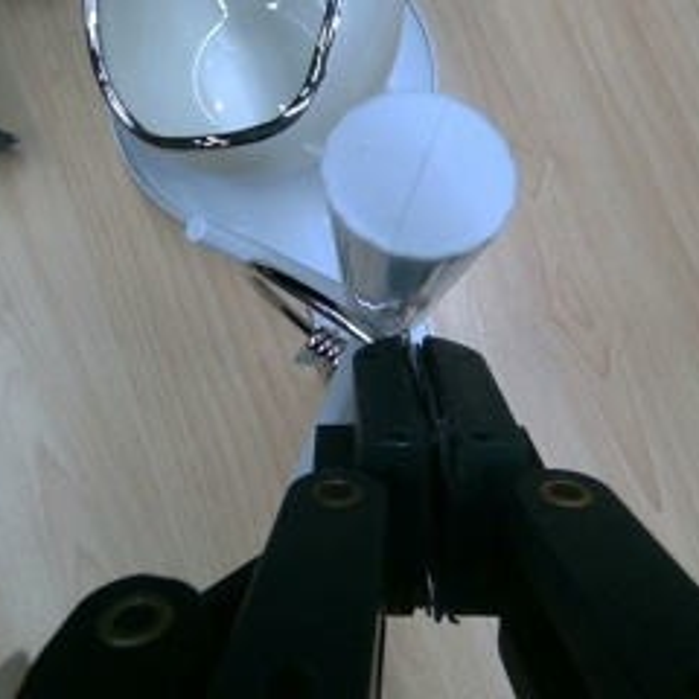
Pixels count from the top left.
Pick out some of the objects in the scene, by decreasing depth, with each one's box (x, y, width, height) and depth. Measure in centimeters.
1. white tray: [111, 3, 326, 297], 31.5 cm
2. white bowl: [84, 0, 318, 175], 31.2 cm

